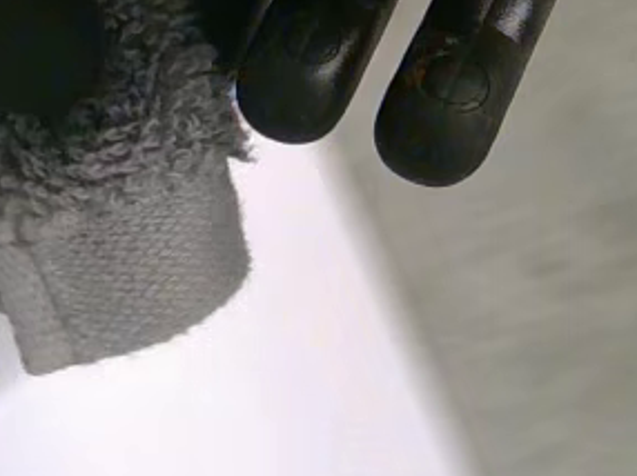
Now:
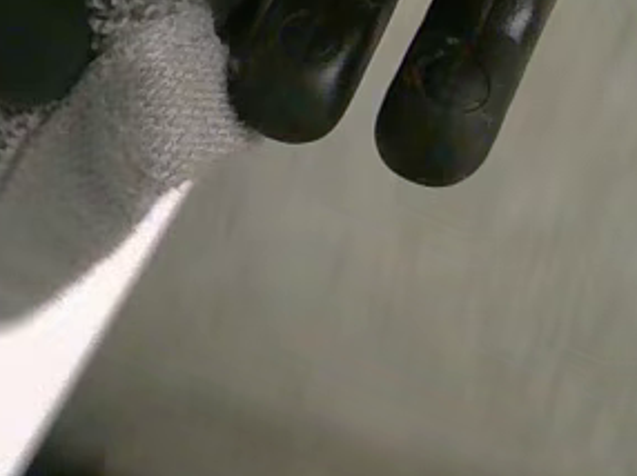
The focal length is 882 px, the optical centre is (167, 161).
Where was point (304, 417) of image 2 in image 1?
out of view
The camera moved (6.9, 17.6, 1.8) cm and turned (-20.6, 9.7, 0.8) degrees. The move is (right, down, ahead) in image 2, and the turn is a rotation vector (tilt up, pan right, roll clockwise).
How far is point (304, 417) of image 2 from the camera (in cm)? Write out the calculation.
Same point in image 1: out of view, so can't triangulate
Depth by eye ≈ 89.6 cm
